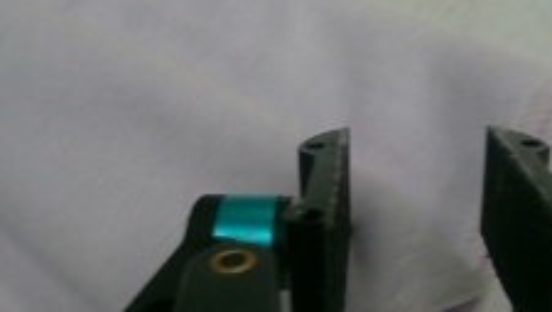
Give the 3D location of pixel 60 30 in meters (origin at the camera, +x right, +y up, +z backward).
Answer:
(-0.080, 0.047, -0.217)

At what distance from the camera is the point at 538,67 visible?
157 mm

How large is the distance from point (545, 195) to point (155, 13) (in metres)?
0.17

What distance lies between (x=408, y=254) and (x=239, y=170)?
0.06 m

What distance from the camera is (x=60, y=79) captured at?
0.20m

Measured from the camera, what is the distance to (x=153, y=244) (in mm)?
145

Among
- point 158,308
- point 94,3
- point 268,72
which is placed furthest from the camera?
point 94,3

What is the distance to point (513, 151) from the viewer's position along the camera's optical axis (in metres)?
0.09

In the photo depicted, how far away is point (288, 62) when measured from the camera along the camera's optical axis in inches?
7.20

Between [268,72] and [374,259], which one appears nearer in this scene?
[374,259]

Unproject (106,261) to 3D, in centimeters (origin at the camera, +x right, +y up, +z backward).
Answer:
(-4.3, -2.7, -14.6)

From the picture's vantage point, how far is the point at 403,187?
5.77 inches

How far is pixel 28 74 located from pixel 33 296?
0.10 m

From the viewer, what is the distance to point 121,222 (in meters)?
0.16

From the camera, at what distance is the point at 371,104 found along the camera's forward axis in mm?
166

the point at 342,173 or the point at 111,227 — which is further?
the point at 111,227

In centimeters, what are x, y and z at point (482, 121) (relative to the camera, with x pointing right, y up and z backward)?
(6.1, 1.0, -15.0)

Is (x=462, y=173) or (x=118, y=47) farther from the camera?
(x=118, y=47)

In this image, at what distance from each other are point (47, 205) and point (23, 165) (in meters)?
0.02

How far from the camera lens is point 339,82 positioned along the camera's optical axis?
0.567 ft

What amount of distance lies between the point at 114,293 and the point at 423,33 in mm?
120

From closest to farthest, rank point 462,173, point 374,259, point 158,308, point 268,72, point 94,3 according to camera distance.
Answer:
point 158,308, point 374,259, point 462,173, point 268,72, point 94,3

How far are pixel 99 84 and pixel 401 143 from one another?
106 mm
